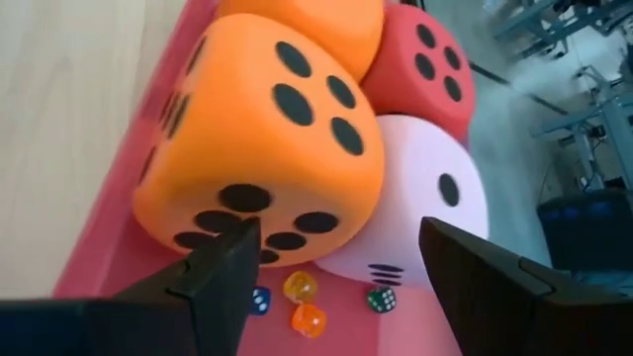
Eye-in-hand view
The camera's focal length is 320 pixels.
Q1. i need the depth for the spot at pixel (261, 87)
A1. Looks like 3.9 in.

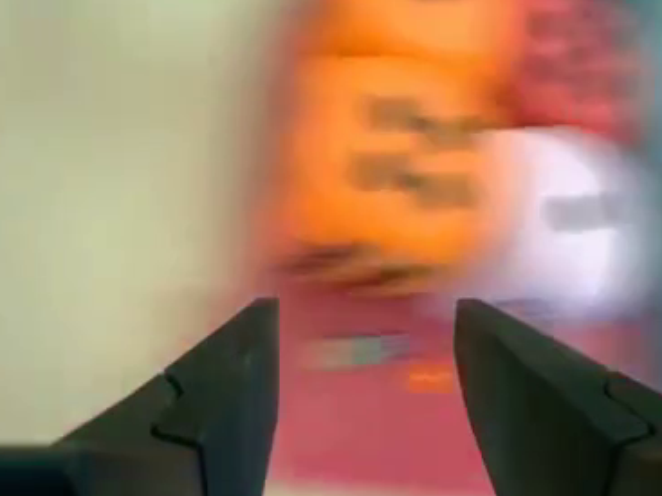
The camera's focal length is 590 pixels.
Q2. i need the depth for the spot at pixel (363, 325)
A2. Looks like 11.4 in.

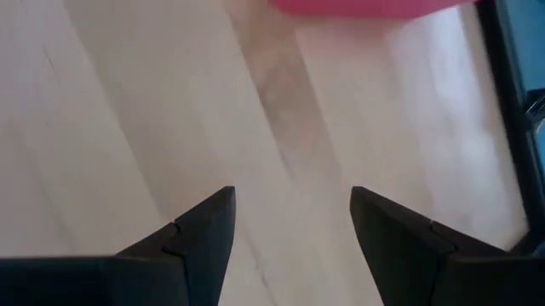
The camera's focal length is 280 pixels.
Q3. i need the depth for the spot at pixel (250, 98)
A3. Looks like 8.0 in.

